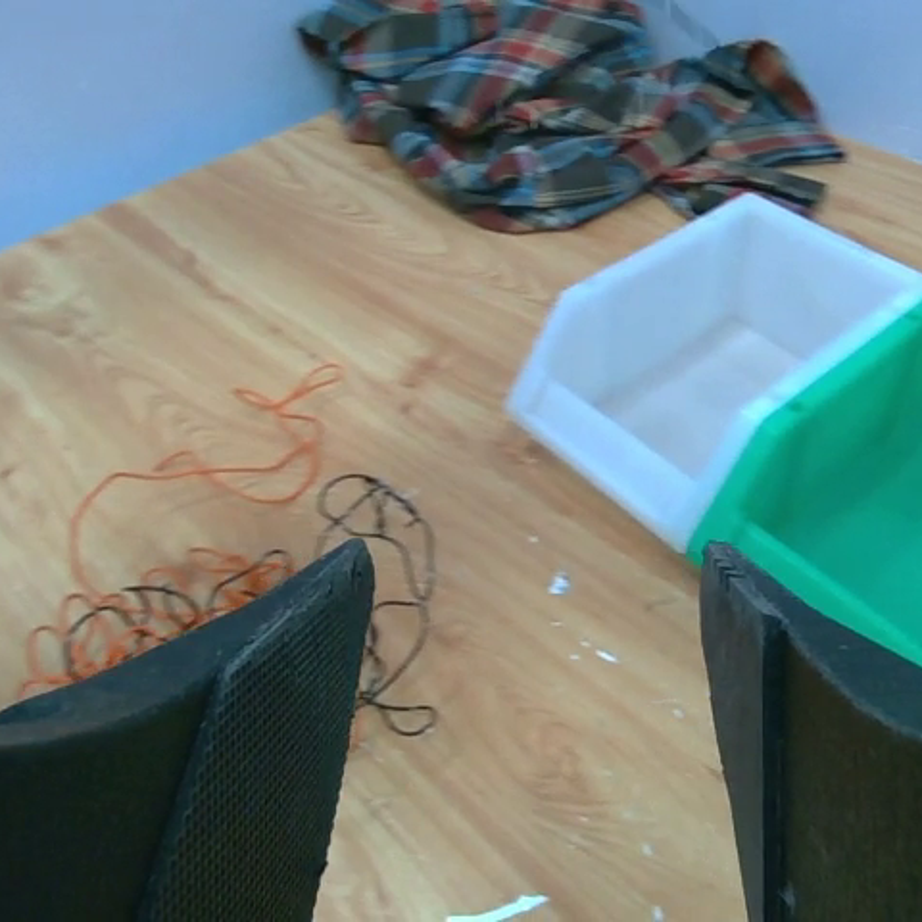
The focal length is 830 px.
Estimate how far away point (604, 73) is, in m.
0.667
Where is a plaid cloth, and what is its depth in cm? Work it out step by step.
Position in the image: (508, 95)
Edges: (342, 116), (815, 116)
Span in the image = 815 - 342 = 473 px
Physical span ≈ 38.7 cm
Depth = focal length * physical span / span in the image = 830 * 38.7 / 473 = 67.9 cm
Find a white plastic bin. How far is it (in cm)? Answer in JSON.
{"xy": [694, 335], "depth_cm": 47.9}
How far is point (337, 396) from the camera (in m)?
0.464
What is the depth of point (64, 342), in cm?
49.9
